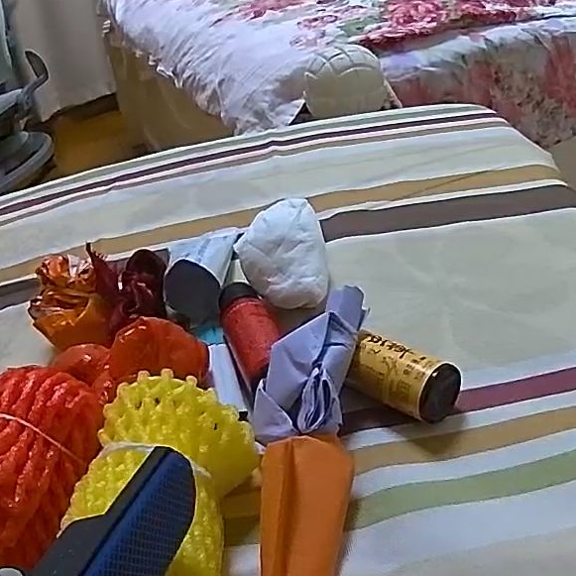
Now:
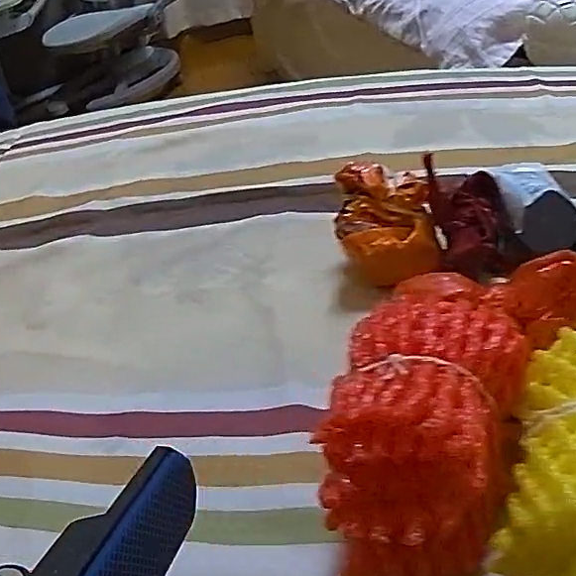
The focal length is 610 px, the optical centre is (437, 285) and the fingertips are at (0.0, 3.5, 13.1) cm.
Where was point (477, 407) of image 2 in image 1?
[38, 452]
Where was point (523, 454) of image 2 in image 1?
[76, 489]
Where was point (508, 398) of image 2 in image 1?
[78, 444]
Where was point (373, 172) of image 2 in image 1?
[57, 263]
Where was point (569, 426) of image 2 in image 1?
[97, 465]
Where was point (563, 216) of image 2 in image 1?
[197, 280]
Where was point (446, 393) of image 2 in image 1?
[8, 442]
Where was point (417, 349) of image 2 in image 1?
out of view
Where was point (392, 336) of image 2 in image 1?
out of view
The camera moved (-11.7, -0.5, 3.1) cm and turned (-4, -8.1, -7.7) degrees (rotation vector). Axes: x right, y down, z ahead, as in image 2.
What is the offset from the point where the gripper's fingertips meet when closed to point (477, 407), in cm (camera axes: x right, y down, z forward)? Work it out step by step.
In image 1: (38, 452)
Lens distortion: too large to triangulate
Depth by eye: about 14.0 cm
Right of the camera = (x - centre x) * depth / focal length = (477 - 437) * 14.0 / 610 = 0.9 cm
Down from the camera = (y - centre y) * depth / focal length = (407 - 285) * 14.0 / 610 = 2.8 cm
From the fingertips = (right, down, depth) - fingertips = (0.9, 2.8, 14.0) - (0.0, 3.5, 13.1) = (0.9, -0.7, 0.9) cm
Would closing now pinch that exact spot? maybe
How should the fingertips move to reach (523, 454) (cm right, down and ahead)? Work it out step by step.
In image 1: (76, 489)
Lens distortion: too large to triangulate
Depth by eye: about 14.7 cm
Right of the camera: about 2.2 cm
Down from the camera: about 4.2 cm
From the fingertips = (right, down, depth) - fingertips = (2.2, 4.2, 14.7) - (0.0, 3.5, 13.1) = (2.2, 0.7, 1.6) cm
Would closing now pinch that exact spot? maybe
